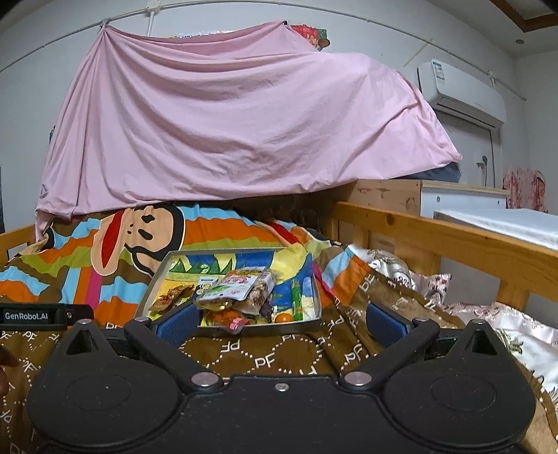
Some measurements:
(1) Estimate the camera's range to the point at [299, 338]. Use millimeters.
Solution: 404
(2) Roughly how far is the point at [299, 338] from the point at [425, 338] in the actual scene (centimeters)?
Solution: 35.5
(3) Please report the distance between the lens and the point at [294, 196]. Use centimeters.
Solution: 105.9
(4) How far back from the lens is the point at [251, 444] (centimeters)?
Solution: 3.7
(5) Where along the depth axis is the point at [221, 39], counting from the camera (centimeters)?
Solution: 92.9
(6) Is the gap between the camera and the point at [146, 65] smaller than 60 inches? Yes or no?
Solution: yes
